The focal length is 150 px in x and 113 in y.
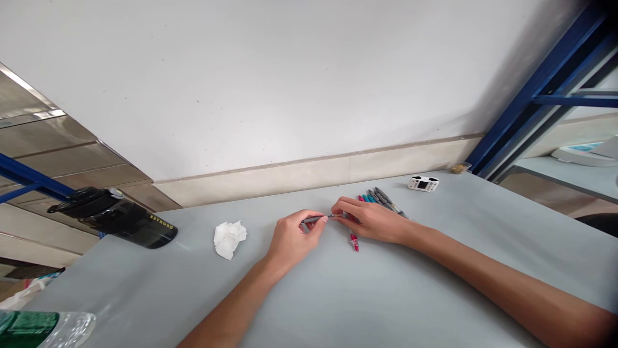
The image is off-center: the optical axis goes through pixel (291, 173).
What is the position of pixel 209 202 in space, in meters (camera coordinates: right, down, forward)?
(-0.297, 0.140, 0.557)

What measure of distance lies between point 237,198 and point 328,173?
0.335m

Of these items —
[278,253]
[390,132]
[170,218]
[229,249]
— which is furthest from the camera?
[170,218]

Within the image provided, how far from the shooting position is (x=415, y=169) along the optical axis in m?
0.458

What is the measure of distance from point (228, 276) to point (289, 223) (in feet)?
0.652

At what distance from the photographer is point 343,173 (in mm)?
460

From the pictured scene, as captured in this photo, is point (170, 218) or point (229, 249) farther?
point (170, 218)

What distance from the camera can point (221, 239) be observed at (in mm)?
354

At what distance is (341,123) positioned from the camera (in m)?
0.358

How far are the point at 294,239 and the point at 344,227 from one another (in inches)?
5.06

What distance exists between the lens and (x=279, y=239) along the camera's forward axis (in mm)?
271

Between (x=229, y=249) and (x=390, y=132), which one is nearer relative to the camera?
(x=229, y=249)

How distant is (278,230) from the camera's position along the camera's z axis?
0.941ft

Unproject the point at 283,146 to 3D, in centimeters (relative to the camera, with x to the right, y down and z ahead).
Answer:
(-2.0, -9.3, 40.2)

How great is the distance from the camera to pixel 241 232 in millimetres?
367

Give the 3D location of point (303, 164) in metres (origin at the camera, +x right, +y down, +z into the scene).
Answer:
(0.035, -0.033, 0.433)

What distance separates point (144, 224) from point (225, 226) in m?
0.183

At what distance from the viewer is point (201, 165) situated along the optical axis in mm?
441

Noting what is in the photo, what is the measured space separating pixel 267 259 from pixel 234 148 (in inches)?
13.20

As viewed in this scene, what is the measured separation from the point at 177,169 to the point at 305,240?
429mm

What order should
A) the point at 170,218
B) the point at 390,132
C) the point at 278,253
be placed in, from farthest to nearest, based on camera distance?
the point at 170,218, the point at 390,132, the point at 278,253

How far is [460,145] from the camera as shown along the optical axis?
0.403m
